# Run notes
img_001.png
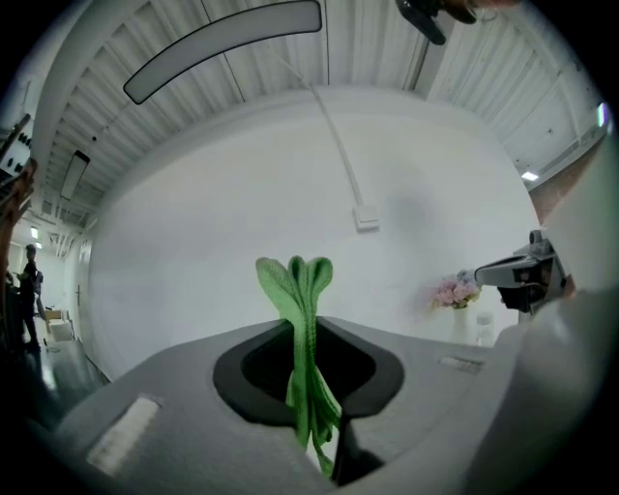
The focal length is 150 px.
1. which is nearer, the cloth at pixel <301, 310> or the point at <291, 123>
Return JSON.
{"result": "cloth at pixel <301, 310>"}
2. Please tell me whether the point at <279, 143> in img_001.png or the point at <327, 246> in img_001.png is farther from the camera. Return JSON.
{"result": "point at <279, 143> in img_001.png"}
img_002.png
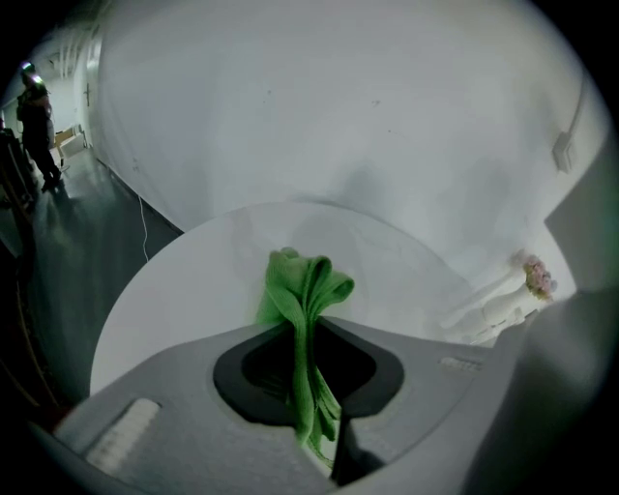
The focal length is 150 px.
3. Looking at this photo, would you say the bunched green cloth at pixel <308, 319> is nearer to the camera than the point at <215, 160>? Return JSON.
{"result": true}
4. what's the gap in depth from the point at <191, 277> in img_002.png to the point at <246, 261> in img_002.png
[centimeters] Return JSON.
{"result_cm": 3.1}
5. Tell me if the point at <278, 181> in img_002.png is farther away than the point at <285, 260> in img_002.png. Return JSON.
{"result": true}
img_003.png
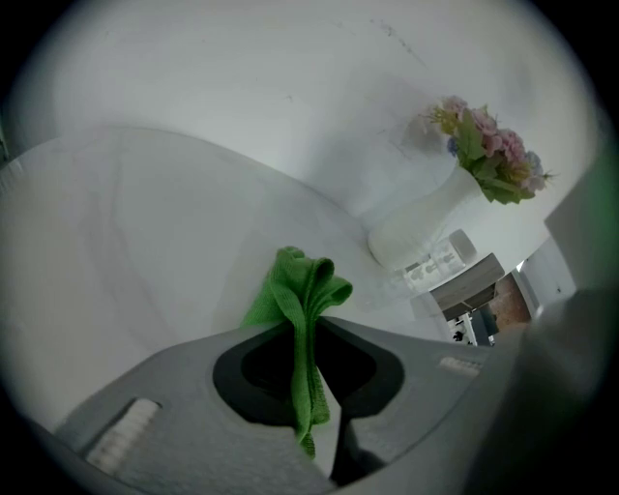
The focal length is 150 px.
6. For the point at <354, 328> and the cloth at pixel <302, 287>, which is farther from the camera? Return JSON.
{"result": "cloth at pixel <302, 287>"}
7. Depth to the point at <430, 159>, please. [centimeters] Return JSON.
{"result_cm": 21.6}
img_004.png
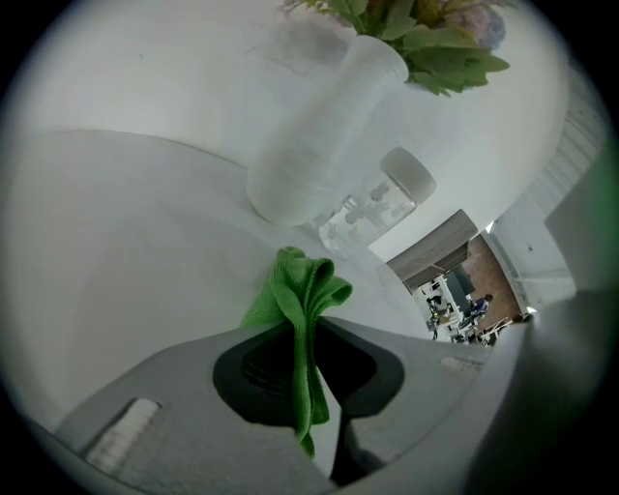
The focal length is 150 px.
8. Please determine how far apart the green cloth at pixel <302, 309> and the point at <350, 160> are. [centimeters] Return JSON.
{"result_cm": 28.3}
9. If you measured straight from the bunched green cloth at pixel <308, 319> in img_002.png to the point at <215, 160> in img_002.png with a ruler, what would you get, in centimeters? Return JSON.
{"result_cm": 55.6}
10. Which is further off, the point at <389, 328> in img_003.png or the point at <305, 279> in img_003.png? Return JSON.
{"result": "point at <389, 328> in img_003.png"}
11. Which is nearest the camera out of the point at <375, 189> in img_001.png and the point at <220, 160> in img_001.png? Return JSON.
{"result": "point at <375, 189> in img_001.png"}
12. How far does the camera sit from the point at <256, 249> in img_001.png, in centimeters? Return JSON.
{"result_cm": 55.1}
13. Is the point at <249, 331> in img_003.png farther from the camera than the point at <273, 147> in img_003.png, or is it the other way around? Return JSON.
{"result": "point at <273, 147> in img_003.png"}
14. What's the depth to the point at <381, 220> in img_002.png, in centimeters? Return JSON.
{"result_cm": 37.2}
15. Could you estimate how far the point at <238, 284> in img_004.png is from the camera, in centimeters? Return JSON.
{"result_cm": 11.3}
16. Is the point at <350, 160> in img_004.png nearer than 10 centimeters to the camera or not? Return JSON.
{"result": false}
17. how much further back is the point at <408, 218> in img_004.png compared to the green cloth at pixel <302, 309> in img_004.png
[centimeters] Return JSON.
{"result_cm": 36.4}
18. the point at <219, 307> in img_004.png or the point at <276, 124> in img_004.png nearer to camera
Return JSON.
{"result": "point at <219, 307> in img_004.png"}
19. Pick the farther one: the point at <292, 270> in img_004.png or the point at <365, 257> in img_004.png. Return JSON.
{"result": "point at <365, 257> in img_004.png"}
